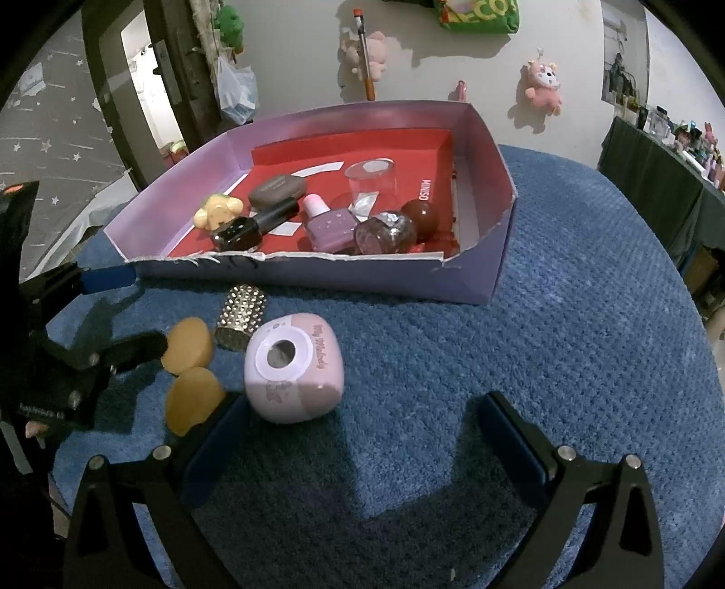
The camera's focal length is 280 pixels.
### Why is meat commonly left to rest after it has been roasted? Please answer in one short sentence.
Resting allows the juices to redistribute, so that the meat stays moist when it is carved.

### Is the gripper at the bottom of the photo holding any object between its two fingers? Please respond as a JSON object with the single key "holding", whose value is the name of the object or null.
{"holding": null}

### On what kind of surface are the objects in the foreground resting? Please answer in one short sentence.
They are resting on a surface covered with textured blue fabric.

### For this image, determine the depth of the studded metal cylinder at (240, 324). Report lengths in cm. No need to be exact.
13

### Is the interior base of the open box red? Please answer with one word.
Yes

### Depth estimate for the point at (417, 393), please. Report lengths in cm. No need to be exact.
12

